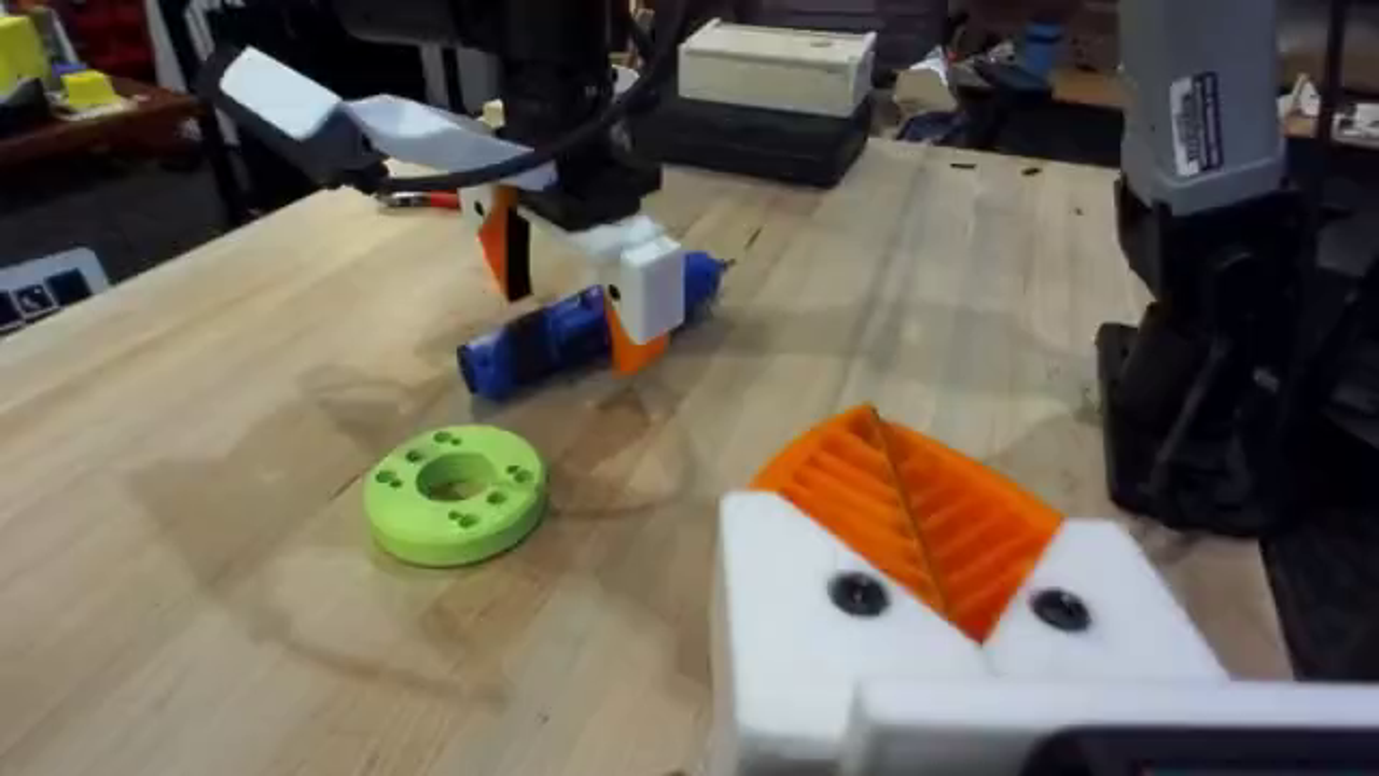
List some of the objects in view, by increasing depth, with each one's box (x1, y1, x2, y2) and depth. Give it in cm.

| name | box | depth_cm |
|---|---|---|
| yellow plastic object | [752, 405, 1062, 642] | 11.4 |
| green round disc | [364, 425, 547, 567] | 40.8 |
| blue screwdriver tool | [457, 252, 728, 401] | 49.1 |
| white plastic box | [679, 19, 875, 116] | 77.0 |
| black case | [629, 95, 870, 188] | 78.5 |
| yellow plastic object | [62, 71, 119, 110] | 134.2 |

